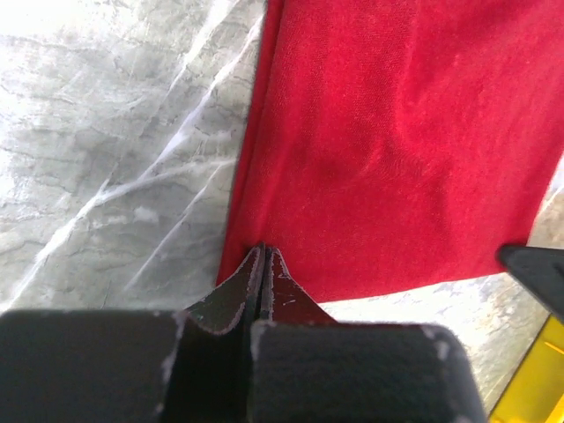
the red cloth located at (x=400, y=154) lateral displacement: Right by 2.5 in
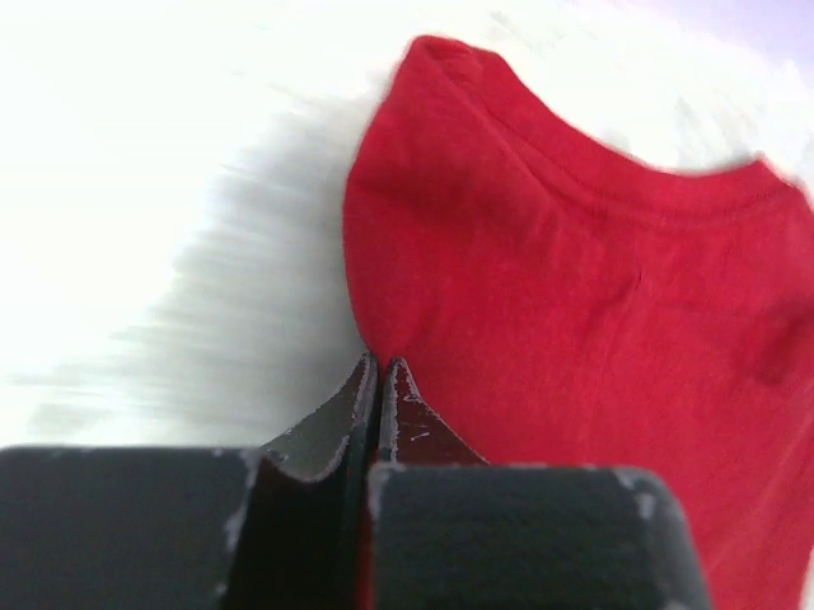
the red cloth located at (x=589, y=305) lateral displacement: Right by 2.8 in
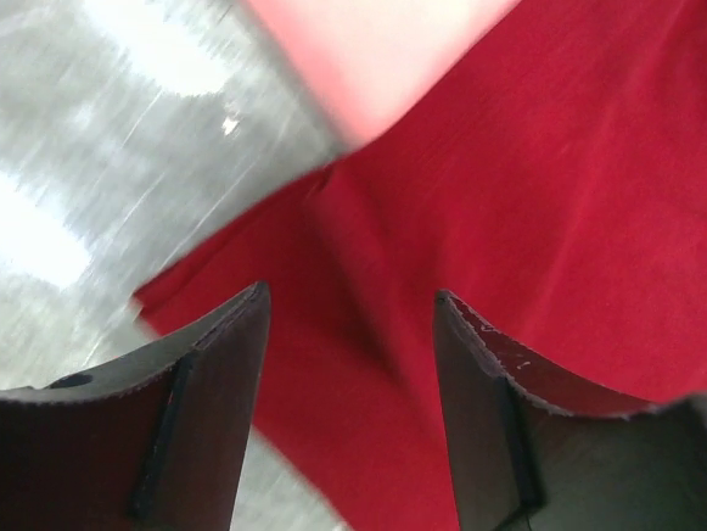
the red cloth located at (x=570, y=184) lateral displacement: Right by 4.3 in
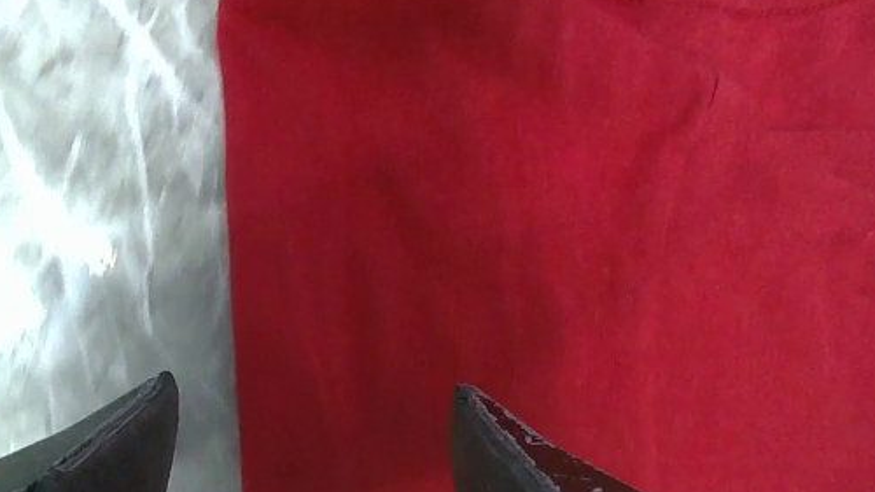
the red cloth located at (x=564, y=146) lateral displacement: Right by 2.4 in
